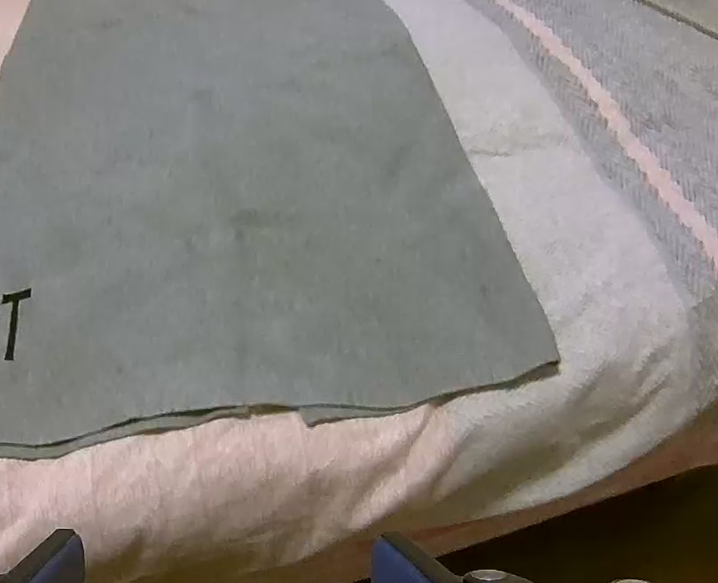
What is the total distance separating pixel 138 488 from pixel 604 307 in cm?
35.7

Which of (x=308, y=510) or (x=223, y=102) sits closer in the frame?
(x=308, y=510)

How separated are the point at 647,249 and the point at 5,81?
68.0 centimetres

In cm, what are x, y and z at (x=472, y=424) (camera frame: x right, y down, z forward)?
(7.6, 8.5, 42.4)

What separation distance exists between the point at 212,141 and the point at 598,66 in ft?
1.34

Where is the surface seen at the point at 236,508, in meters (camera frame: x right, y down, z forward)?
(-0.076, 0.137, 0.397)

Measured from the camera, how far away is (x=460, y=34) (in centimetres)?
67.1

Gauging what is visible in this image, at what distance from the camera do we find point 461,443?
1.382 ft

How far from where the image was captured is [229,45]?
26.17 inches

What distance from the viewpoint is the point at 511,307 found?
468mm

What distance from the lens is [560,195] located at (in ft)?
1.76

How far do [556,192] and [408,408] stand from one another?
0.24 metres

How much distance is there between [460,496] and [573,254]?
206 mm

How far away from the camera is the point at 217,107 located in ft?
1.99

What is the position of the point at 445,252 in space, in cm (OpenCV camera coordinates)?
(6.6, -3.0, 49.6)

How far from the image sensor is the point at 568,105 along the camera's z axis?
609 mm

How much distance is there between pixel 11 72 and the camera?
0.66 meters

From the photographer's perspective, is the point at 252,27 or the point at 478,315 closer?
the point at 478,315

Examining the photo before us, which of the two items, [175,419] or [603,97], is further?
[603,97]

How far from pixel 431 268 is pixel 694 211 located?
0.856ft

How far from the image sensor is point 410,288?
47.7cm
